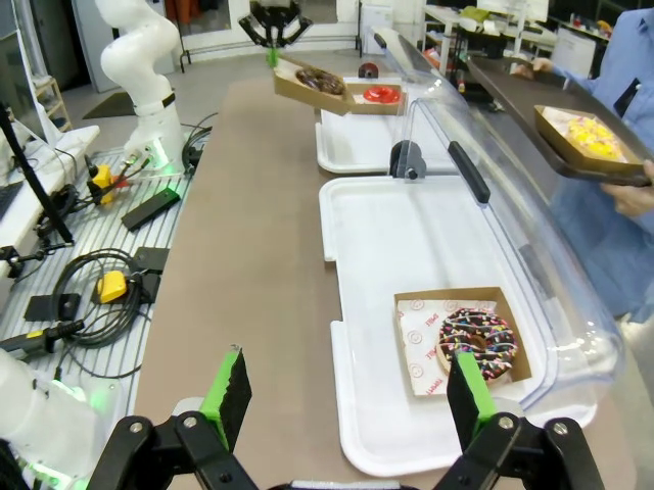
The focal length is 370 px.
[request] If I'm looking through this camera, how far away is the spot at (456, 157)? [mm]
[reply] 351 mm
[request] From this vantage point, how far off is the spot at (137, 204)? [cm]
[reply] 86.0 cm
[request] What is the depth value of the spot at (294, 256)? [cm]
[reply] 53.0 cm
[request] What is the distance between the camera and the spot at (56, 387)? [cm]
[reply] 41.4 cm
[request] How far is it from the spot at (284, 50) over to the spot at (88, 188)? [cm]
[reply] 378.5 cm
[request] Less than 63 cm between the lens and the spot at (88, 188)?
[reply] no
